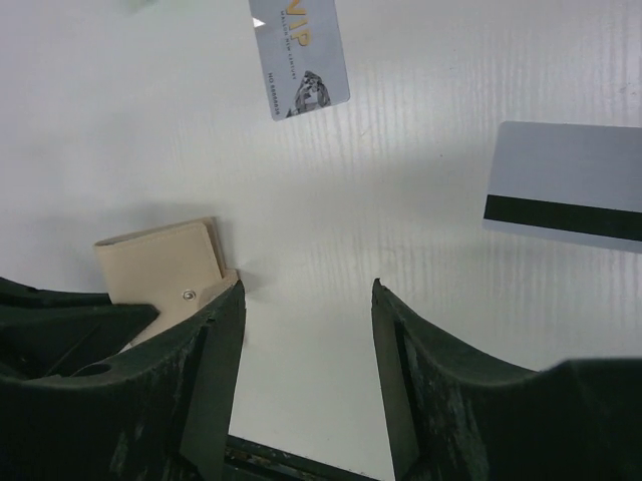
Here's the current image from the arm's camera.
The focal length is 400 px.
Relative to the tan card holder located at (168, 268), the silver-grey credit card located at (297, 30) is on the right in the image.
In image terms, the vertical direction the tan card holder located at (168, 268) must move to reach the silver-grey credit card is up.
